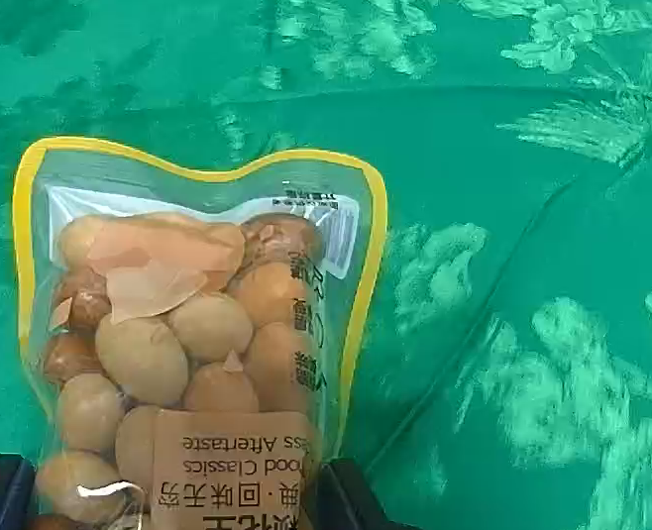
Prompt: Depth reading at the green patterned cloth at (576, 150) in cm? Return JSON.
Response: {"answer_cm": 20.4}

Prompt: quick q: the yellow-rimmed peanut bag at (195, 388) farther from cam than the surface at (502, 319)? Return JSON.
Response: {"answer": false}

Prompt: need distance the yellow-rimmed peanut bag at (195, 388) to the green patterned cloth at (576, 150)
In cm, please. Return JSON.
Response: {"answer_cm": 16.2}

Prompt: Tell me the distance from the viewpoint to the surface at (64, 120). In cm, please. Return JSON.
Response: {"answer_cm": 24.7}

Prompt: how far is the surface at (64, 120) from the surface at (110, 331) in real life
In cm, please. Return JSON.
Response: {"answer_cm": 17.1}

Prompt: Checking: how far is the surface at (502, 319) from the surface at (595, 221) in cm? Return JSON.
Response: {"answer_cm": 5.0}

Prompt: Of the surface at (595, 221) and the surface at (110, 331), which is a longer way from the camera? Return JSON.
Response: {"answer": "surface at (595, 221)"}

